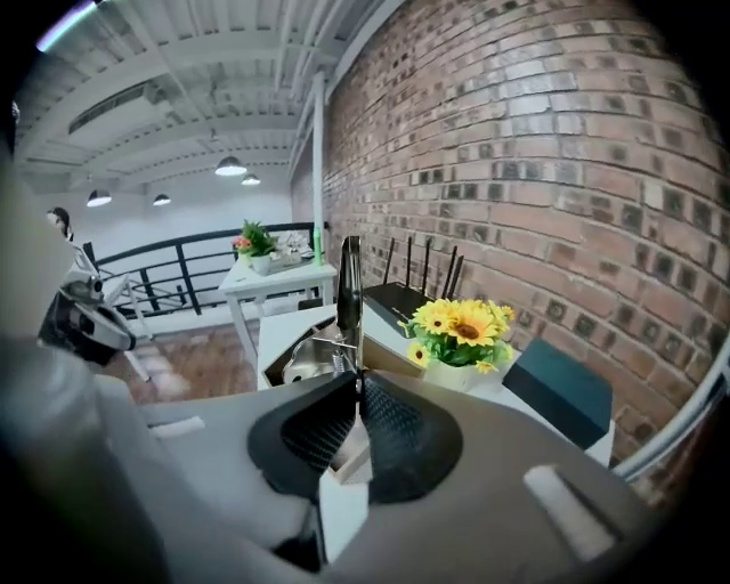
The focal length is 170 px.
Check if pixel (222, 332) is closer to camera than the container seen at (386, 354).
no
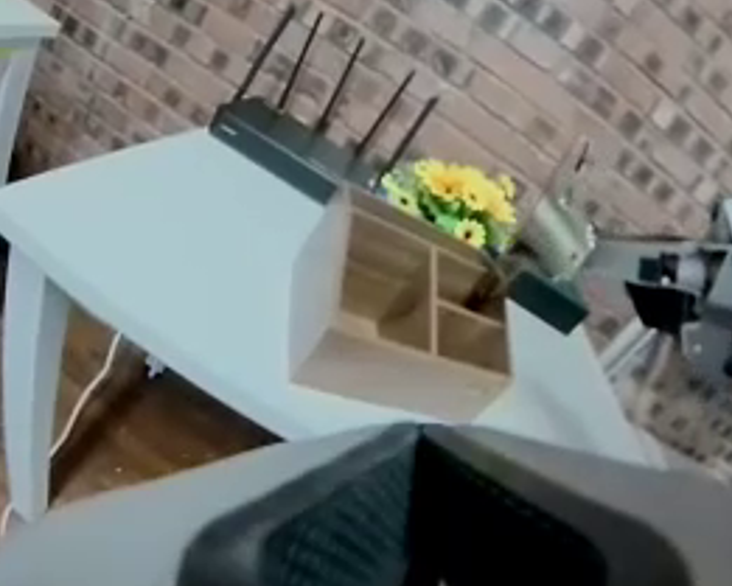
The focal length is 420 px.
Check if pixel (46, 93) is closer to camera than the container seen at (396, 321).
no
